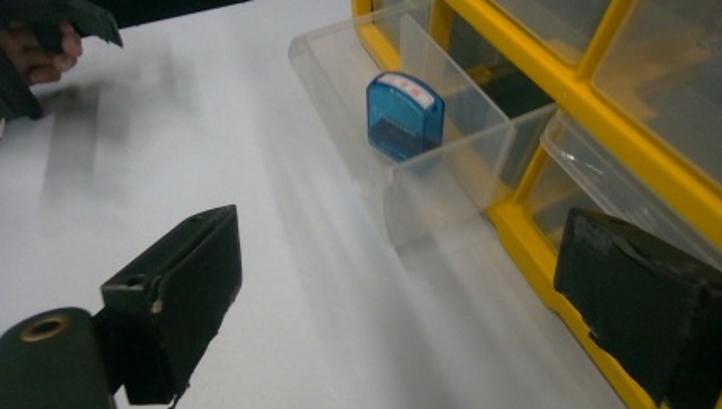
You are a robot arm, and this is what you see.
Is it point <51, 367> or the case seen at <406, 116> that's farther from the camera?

The case seen at <406, 116>

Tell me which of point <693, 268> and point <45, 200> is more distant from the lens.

Point <45, 200>

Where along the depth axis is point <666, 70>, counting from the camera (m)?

Around 0.124 m

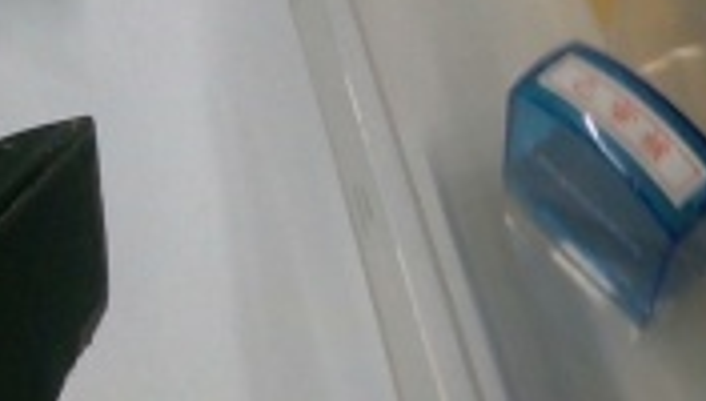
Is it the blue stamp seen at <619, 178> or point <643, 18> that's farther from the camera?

Point <643, 18>

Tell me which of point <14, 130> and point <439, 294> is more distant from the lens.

Point <14, 130>

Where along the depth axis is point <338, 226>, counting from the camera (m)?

Around 0.259 m

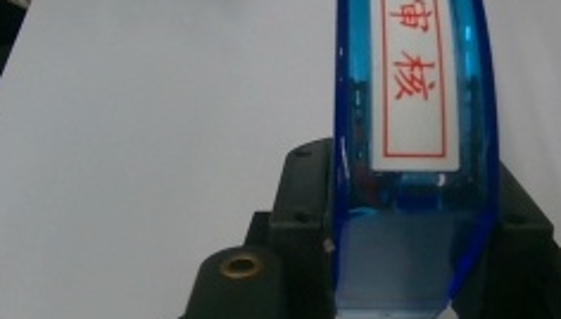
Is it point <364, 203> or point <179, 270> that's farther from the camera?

Point <179, 270>

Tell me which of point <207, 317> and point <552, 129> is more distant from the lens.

Point <552, 129>

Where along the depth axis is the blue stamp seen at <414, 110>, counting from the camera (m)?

Around 0.068 m

